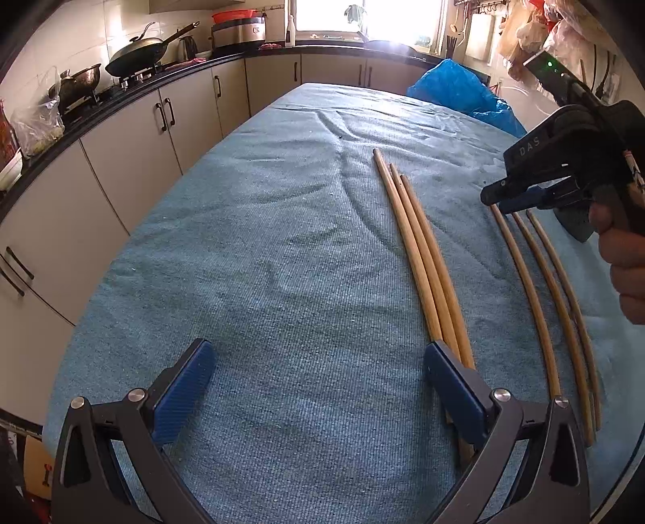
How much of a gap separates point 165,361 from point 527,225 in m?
0.319

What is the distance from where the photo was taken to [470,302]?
133mm

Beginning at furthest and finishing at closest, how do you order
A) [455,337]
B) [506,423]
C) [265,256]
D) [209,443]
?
[265,256] > [455,337] > [209,443] > [506,423]

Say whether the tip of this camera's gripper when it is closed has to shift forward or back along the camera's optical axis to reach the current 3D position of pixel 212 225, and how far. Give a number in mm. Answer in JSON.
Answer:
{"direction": "forward", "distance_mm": 28}

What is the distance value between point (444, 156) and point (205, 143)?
118.1 centimetres

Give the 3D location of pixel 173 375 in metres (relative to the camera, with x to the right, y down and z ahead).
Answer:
(-0.056, 0.040, 0.075)

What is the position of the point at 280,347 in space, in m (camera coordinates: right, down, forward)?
(-0.019, 0.037, 0.112)

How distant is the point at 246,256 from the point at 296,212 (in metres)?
0.049

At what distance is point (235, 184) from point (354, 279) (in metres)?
0.128

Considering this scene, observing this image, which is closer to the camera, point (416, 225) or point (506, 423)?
point (506, 423)

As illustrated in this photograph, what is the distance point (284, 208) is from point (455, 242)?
0.419 ft

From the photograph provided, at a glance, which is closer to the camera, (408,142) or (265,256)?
(265,256)

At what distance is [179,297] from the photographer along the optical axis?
0.406 ft

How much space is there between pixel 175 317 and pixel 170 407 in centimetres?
6.2

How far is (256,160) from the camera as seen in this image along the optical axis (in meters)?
0.214

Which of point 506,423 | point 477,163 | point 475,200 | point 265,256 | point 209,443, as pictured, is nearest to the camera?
point 506,423

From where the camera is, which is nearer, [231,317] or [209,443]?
[209,443]

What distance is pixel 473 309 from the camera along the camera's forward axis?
0.425 feet

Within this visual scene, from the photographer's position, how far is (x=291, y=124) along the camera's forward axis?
274 millimetres

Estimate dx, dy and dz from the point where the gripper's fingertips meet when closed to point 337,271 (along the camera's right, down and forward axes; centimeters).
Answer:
(1.0, -3.4, 1.1)

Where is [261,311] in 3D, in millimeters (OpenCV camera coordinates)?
(-30, 22, 123)

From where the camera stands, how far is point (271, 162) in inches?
8.33

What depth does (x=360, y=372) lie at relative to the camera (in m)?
0.107

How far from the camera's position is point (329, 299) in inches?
5.12

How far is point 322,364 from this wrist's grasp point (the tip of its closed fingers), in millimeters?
24

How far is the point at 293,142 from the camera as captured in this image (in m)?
0.239

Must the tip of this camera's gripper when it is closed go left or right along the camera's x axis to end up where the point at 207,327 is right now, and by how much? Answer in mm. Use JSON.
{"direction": "left", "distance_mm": 58}
